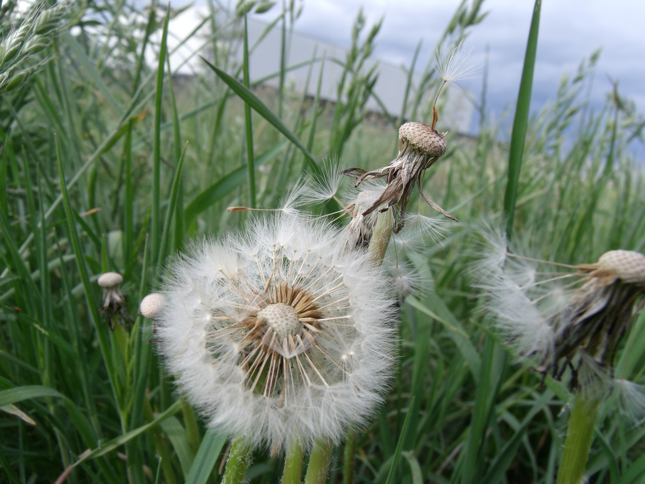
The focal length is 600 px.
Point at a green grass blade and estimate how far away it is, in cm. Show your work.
Location: (86, 281)
Edge pixels: (55, 138), (118, 403)
Size in the image = √((118 - 55)² + (403 - 138)²) = 272 px
Physical size ≈ 8.5 cm
Depth = focal length · physical size / size in the image = 600 · 8.5 / 272 = 18.8 cm
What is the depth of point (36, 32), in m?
0.171
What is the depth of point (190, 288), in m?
0.180
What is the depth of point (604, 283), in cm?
13.3
